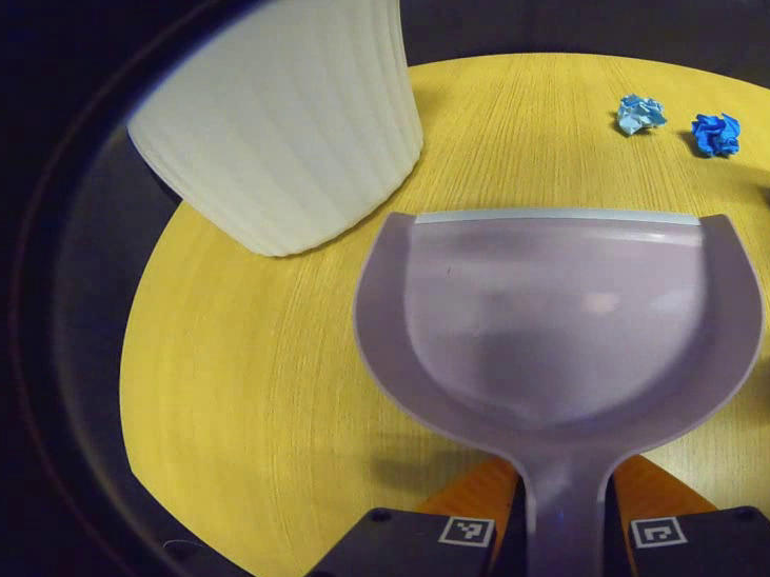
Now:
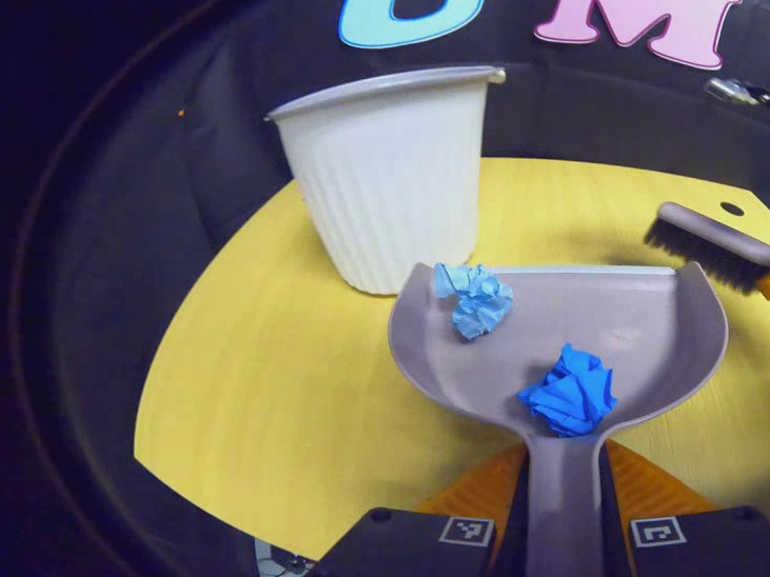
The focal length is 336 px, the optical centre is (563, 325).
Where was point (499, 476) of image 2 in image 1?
on the gripper
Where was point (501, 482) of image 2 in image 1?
on the gripper
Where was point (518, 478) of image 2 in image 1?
on the gripper
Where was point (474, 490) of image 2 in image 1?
on the gripper
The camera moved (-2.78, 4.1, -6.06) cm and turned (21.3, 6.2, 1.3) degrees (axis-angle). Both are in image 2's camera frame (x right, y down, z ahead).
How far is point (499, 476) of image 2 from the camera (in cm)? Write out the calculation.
Match in image 1: it moves with the camera, so can't triangulate
Depth by eye ≈ 10.3 cm
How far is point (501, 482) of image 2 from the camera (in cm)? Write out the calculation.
Match in image 1: it moves with the camera, so can't triangulate
Depth by eye ≈ 9.9 cm
